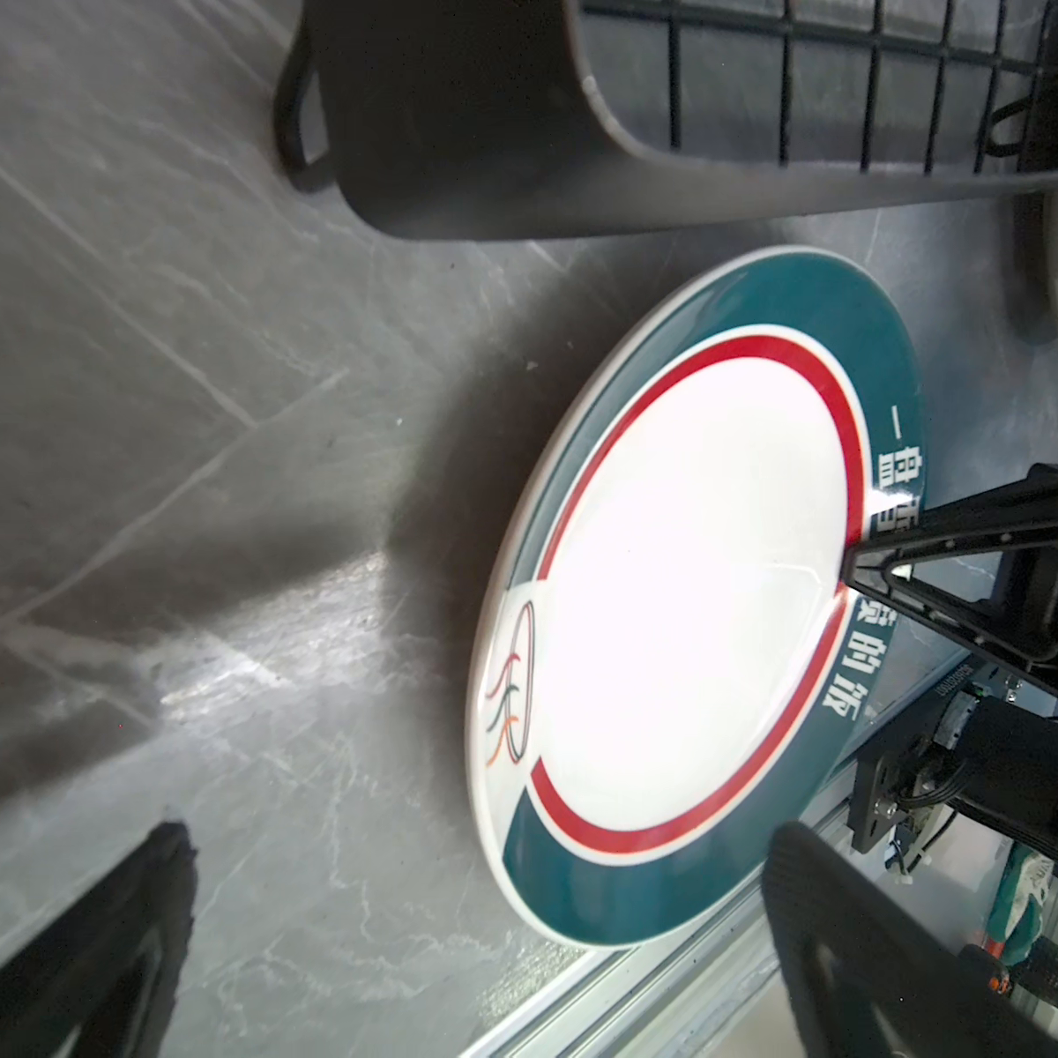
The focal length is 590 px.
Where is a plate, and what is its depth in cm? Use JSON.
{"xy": [678, 659], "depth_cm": 19.1}
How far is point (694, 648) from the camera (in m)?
0.194
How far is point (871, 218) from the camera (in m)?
0.202
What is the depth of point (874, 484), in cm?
22.0
